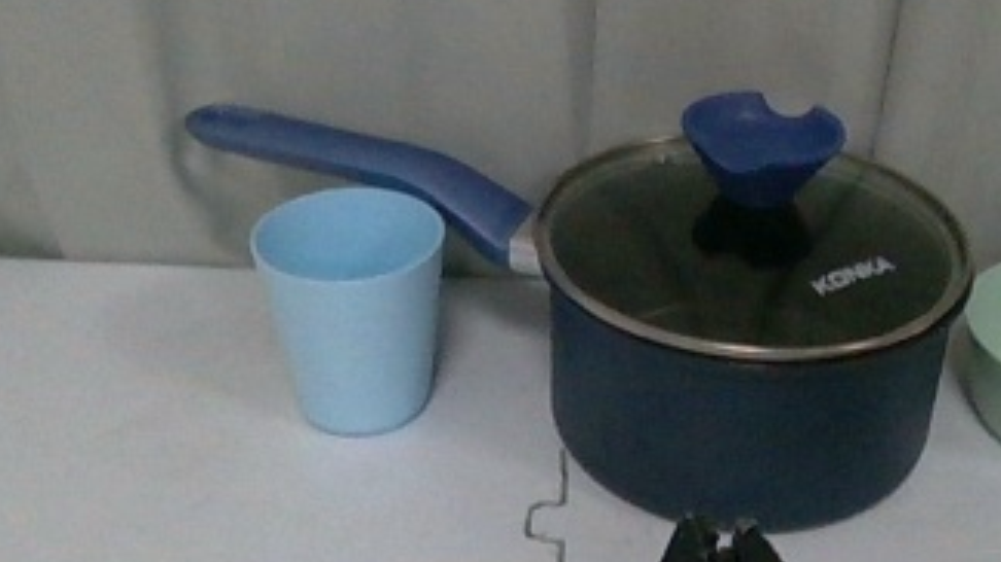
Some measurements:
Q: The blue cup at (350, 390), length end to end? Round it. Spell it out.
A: ten centimetres
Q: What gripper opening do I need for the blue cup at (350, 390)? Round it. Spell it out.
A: six centimetres
